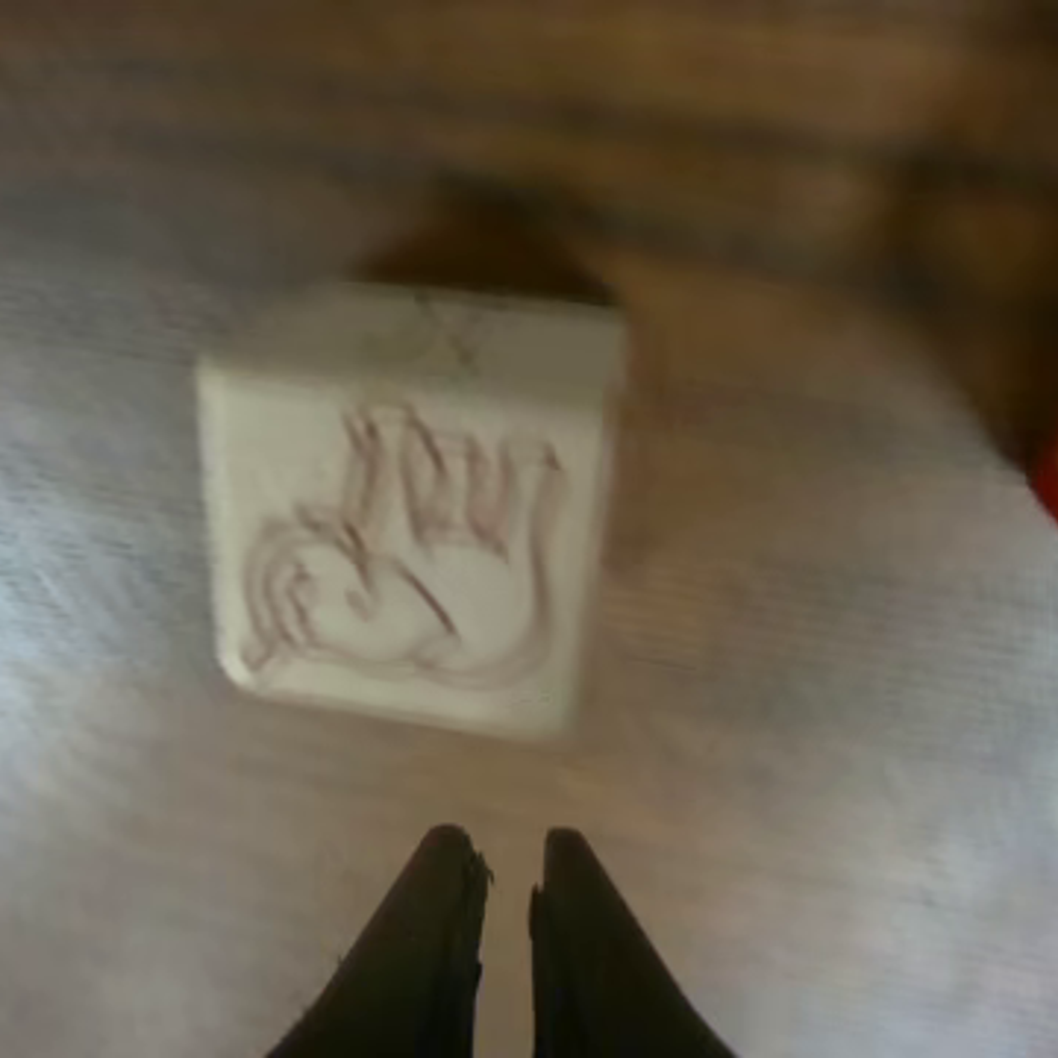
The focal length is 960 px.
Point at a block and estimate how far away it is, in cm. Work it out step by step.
Position in the image: (401, 407)
Edges: (208, 483), (602, 528)
Span in pixels = √((602 − 208)² + (528 − 483)²) = 397 px
Real span ≈ 3.1 cm
Distance from the camera = focal length × real span ÷ span in pixels = 960 × 3.1 ÷ 397 = 7.5 cm
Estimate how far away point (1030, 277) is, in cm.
8.6
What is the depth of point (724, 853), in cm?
11.9
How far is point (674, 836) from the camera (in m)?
0.119
